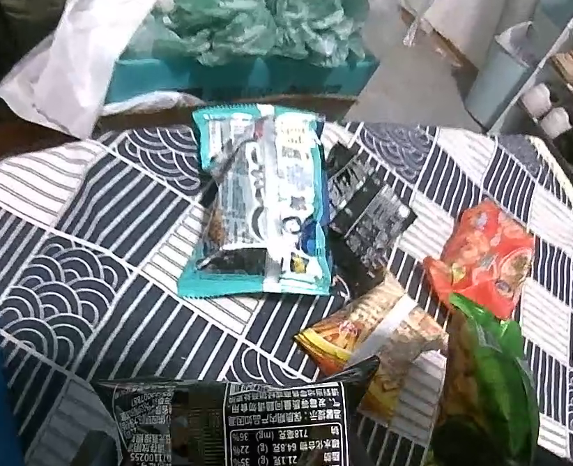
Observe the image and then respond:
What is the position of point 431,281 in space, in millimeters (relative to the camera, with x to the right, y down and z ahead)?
(116, 34, 326)

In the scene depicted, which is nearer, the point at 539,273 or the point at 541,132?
the point at 539,273

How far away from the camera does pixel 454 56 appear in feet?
5.279

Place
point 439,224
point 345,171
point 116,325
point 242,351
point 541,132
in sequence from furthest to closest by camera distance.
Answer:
point 541,132 > point 439,224 > point 345,171 > point 242,351 > point 116,325

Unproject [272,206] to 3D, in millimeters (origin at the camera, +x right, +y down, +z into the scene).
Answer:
(-8, -16, 265)

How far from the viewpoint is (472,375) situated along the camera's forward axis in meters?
0.180

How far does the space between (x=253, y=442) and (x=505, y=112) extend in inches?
54.52

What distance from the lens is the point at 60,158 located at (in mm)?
273

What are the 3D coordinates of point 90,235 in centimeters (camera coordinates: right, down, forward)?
(-11.8, -0.2, 24.2)

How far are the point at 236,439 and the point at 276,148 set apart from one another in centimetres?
22.7

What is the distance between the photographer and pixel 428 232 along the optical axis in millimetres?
370

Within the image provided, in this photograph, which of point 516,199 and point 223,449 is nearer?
point 223,449

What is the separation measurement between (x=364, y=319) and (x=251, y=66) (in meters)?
0.307

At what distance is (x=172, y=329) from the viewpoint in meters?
0.229

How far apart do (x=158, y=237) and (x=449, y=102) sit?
134.6 centimetres

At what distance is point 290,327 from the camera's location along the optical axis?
268mm

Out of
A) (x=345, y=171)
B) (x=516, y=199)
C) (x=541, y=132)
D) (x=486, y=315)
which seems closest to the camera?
(x=486, y=315)

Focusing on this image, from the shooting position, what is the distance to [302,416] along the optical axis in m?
0.097

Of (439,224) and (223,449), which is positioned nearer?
(223,449)

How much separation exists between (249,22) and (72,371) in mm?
315

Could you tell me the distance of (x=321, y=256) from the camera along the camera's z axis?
26.7 centimetres

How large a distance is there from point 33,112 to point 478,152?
18.80 inches

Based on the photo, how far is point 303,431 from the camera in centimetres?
9.4
